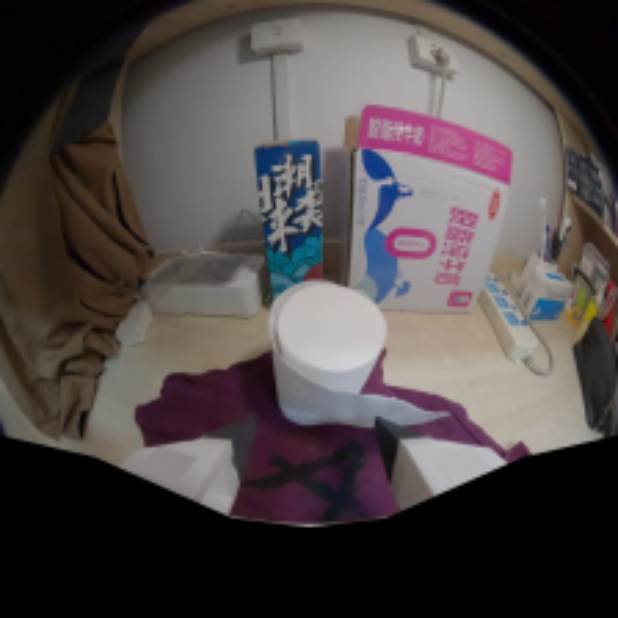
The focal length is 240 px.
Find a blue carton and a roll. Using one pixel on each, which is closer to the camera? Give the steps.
Blue carton: at (291, 219), depth ≈ 25.8 cm
Roll: at (326, 351), depth ≈ 14.9 cm
Depths: 14.9 < 25.8
Answer: roll
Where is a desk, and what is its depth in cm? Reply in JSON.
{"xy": [442, 365], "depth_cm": 26.9}
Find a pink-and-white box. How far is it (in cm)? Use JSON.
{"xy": [426, 227], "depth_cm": 25.7}
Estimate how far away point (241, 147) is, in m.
0.353
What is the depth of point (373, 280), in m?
0.316
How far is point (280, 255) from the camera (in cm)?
28.7
